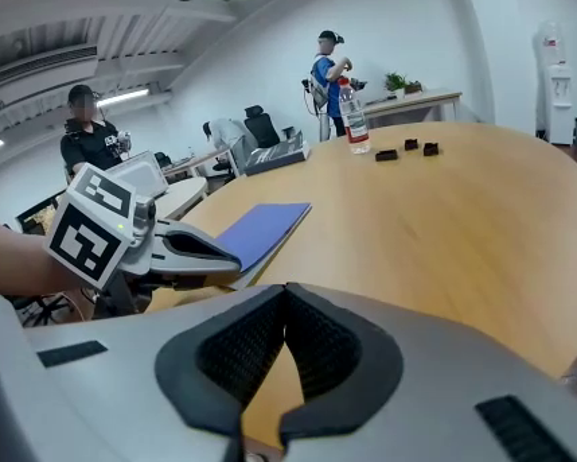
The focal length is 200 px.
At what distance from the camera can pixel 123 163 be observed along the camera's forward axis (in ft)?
2.761

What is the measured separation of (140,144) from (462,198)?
5679 mm

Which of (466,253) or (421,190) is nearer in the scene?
(466,253)

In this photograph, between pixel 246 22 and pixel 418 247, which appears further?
pixel 246 22

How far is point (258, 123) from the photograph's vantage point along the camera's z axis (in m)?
2.879

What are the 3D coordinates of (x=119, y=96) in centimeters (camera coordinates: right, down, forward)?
(-315.3, -226.6, 250.0)

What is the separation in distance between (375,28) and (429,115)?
1.251 m

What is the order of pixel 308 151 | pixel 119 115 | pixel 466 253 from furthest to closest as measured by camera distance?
1. pixel 119 115
2. pixel 308 151
3. pixel 466 253

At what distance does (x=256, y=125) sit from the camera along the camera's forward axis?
2856 mm

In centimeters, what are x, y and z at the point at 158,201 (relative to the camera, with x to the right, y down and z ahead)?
(-68.7, -13.0, 95.6)

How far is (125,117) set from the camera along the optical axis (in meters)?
3.499

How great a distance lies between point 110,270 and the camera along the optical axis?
0.137 meters

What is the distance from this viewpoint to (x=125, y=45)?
1.751 meters

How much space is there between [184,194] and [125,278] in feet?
2.691

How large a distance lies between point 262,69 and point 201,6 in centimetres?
132.1

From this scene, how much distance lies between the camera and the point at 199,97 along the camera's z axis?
3397 millimetres

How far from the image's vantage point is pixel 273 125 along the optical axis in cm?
309.3

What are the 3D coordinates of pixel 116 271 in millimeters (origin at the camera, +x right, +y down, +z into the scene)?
(-141, 40, 142)

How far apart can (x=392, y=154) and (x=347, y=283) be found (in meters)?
0.376

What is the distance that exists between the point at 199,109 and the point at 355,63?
10.857 ft

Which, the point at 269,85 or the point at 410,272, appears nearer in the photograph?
the point at 410,272

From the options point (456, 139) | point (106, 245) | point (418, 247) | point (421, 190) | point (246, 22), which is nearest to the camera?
point (106, 245)

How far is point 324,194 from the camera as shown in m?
0.420
